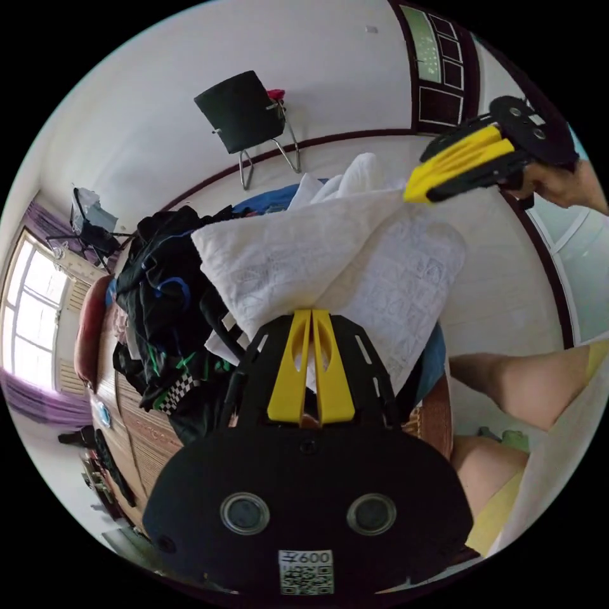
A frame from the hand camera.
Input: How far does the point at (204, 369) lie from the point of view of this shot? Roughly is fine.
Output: Maybe 14 inches.
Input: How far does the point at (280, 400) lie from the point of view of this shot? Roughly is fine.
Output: Maybe 3 inches.
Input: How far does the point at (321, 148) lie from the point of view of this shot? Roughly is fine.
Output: Maybe 65 inches.
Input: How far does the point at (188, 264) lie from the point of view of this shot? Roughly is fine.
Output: Maybe 14 inches.
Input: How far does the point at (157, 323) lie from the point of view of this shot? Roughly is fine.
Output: Maybe 12 inches.
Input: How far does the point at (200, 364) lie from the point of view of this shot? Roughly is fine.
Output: Maybe 13 inches.
